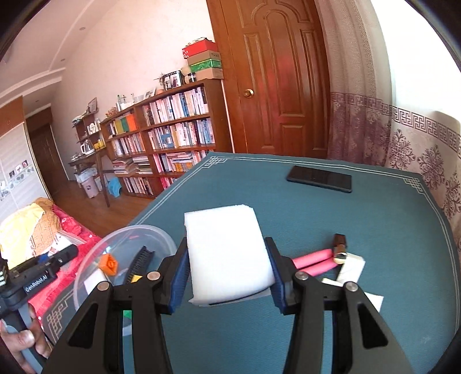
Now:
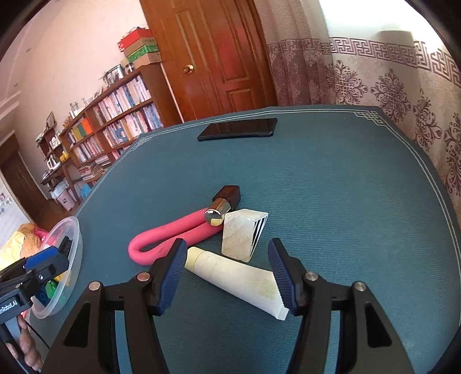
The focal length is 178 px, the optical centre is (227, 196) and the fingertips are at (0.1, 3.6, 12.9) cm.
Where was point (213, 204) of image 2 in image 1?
[339, 248]
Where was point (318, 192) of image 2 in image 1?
[388, 247]
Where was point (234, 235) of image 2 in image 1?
[349, 271]
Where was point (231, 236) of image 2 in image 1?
[347, 272]
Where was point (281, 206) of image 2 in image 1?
[367, 254]
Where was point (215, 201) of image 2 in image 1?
[338, 246]
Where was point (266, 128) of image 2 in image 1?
[347, 185]
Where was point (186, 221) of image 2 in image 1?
[313, 257]
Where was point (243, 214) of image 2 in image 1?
[353, 258]
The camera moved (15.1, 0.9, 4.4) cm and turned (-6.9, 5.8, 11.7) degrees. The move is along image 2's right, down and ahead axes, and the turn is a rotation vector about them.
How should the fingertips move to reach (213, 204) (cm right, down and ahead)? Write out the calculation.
In image 1: (339, 248)
Lens distortion: too large to triangulate
Depth ≈ 17.4 cm
Right of the camera = (x - centre x) * depth / focal length = (213 - 227) * 17.4 / 178 = -1.4 cm
Down from the camera = (y - centre y) * depth / focal length = (204 - 196) * 17.4 / 178 = 0.8 cm
From the fingertips = (right, down, depth) - fingertips = (-1.4, 0.8, 17.4) - (0.1, 3.6, 12.9) = (-1.5, -2.8, 4.5) cm
Would the fingertips close on that exact spot? no
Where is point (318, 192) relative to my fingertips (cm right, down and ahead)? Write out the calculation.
In image 1: (388, 247)
Lens distortion: too large to triangulate
Depth ≈ 18.3 cm
Right of the camera ≈ 10.4 cm
Down from the camera ≈ -0.5 cm
From the fingertips = (right, down, depth) - fingertips = (10.4, -0.5, 18.3) - (0.1, 3.6, 12.9) = (10.3, -4.1, 5.4) cm
Would the fingertips close on that exact spot? no
